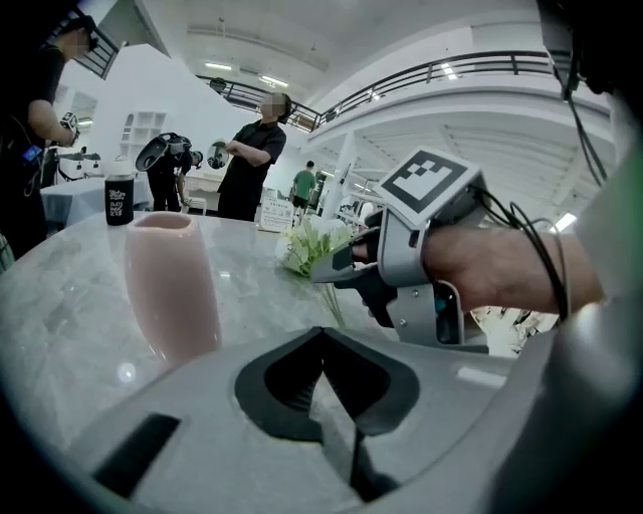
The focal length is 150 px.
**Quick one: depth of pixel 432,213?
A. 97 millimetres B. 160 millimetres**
A

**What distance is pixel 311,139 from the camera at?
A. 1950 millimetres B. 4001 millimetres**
B

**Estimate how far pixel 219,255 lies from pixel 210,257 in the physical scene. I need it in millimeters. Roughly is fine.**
20 millimetres.

